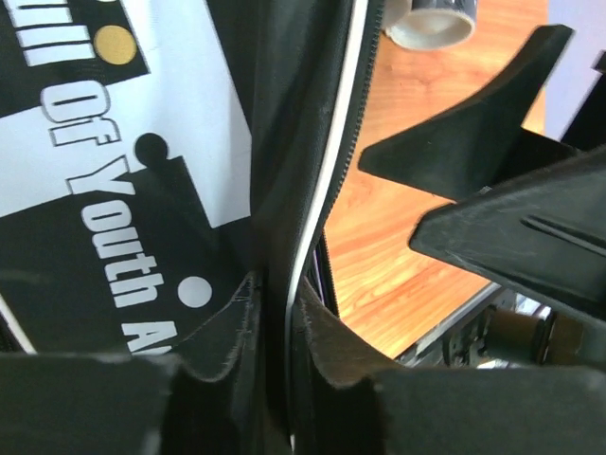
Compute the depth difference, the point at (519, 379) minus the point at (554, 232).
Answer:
-0.103m
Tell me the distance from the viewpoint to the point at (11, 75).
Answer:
0.144m
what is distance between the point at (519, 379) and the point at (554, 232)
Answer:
0.122m
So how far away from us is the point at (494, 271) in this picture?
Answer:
0.143m
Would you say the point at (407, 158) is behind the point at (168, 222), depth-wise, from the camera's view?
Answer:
yes
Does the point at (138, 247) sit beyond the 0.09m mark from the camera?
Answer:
yes
